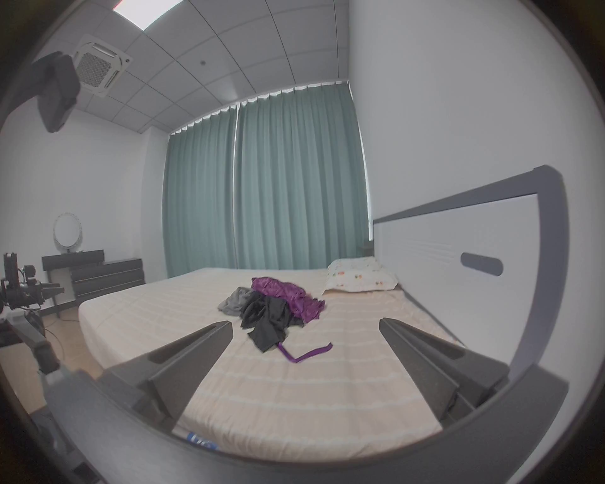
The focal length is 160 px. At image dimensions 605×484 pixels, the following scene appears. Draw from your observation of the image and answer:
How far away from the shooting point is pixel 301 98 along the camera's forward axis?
1810mm

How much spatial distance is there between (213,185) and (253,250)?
3.746 feet

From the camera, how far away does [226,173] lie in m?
2.055

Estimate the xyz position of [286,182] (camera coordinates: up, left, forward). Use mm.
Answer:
(721, 189, 1907)

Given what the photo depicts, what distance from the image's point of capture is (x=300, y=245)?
6.321ft

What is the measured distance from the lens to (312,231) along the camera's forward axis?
6.217 feet

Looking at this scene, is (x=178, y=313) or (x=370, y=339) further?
(x=178, y=313)

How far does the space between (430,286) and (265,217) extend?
5.935 feet

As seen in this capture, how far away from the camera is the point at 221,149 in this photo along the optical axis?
2059 mm

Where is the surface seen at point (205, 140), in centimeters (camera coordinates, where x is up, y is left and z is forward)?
(163.3, 154.7, 212.2)

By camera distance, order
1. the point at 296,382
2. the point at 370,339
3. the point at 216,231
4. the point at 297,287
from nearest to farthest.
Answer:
1. the point at 296,382
2. the point at 370,339
3. the point at 297,287
4. the point at 216,231

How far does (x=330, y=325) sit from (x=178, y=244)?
9.203 ft

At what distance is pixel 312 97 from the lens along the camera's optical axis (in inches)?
70.09

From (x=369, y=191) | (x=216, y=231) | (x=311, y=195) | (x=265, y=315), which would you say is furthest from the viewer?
(x=216, y=231)

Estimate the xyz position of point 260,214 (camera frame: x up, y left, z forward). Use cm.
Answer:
(34.2, 51.8, 198.9)

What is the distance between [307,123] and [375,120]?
1.064m

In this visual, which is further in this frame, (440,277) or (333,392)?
(440,277)

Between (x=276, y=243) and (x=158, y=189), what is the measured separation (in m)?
2.462

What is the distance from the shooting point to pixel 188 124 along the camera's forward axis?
2203 millimetres

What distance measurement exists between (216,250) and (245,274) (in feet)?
3.044

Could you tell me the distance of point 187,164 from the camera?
7.281ft

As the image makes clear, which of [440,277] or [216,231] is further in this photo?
[216,231]

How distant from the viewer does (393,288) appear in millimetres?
820
